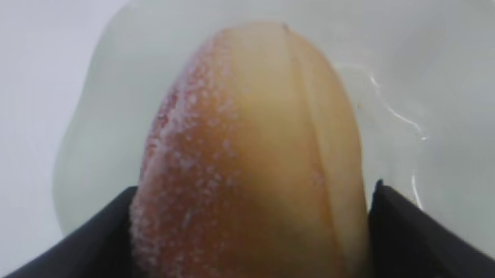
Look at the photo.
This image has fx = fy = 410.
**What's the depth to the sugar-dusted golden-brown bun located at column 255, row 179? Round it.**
about 9 centimetres

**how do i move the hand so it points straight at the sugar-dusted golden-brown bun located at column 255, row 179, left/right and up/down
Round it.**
left by 0 centimetres and up by 3 centimetres

